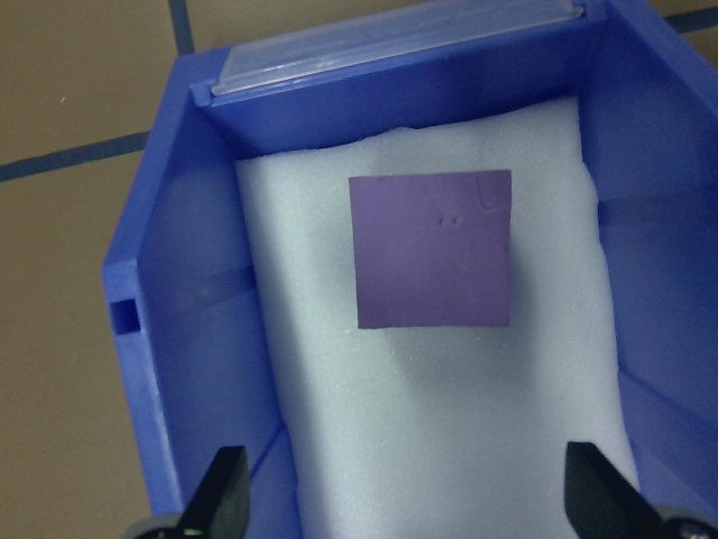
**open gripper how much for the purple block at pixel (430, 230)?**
5.7 cm.

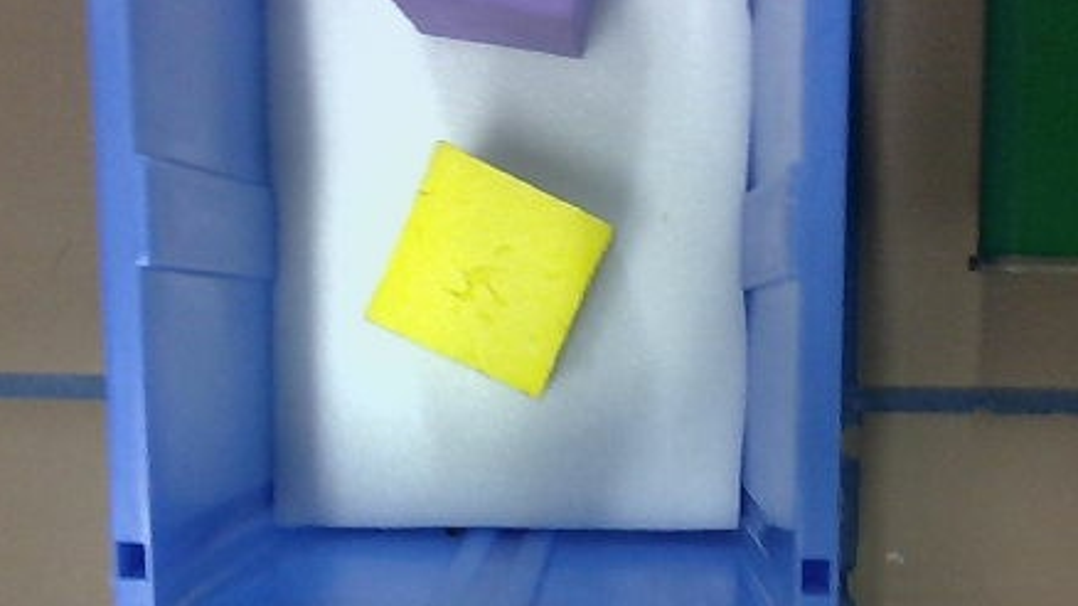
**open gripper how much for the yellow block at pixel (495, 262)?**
5.9 cm.

